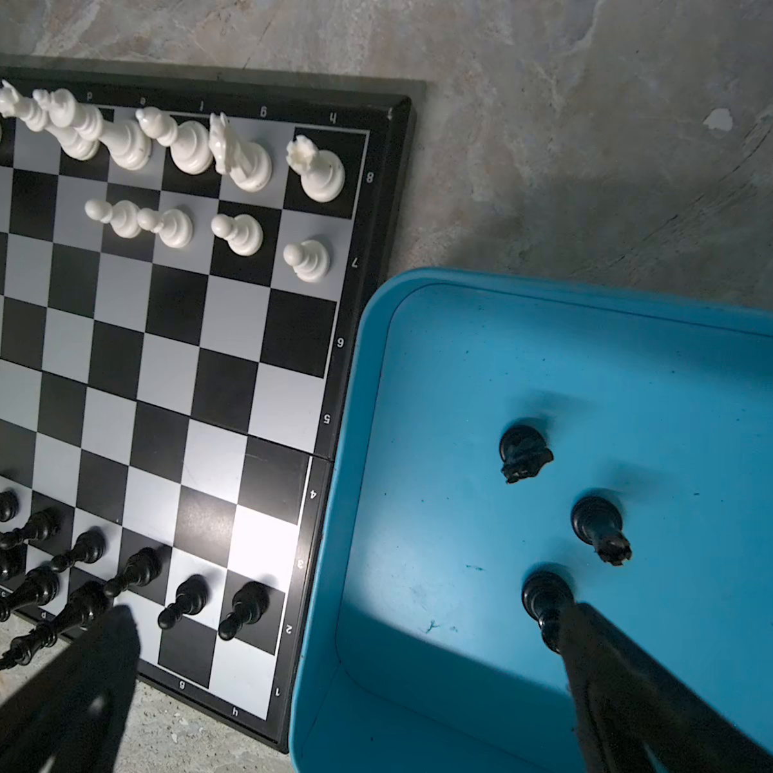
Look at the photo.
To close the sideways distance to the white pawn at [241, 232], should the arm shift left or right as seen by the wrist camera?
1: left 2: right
1
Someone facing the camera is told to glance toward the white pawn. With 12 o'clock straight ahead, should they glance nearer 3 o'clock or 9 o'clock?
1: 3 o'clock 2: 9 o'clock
1
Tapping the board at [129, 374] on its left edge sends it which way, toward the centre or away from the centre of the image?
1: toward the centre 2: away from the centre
1
